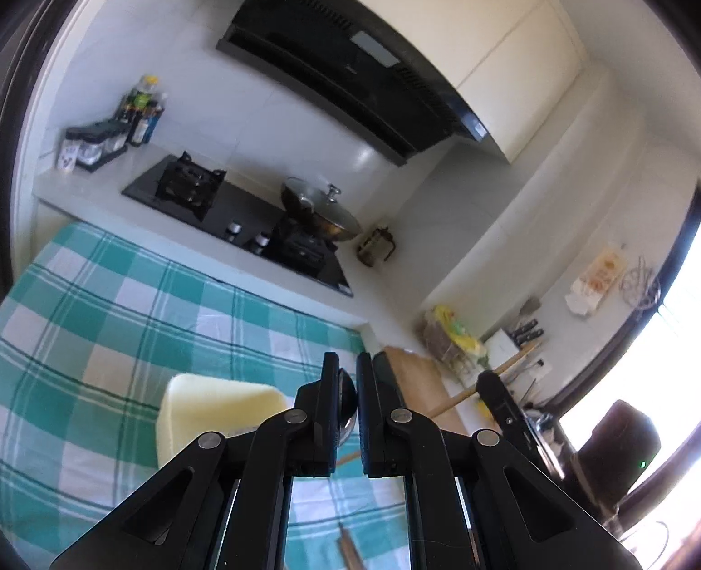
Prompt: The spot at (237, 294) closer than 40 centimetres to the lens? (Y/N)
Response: N

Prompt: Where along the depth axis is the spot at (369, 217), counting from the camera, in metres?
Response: 1.271 metres

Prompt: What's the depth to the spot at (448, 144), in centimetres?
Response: 113.0 centimetres

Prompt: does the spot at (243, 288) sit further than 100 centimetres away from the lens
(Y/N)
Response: N

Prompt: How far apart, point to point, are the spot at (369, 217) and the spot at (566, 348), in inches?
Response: 40.0 inches

